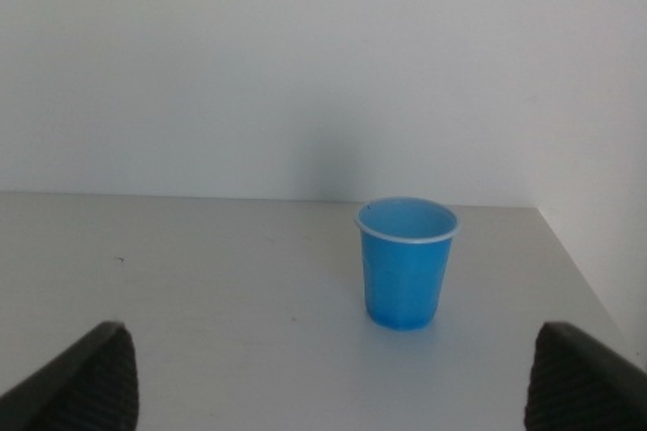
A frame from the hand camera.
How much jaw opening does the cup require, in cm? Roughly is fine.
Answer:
6
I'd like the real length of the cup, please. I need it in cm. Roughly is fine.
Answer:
10
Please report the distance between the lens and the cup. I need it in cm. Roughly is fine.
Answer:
43
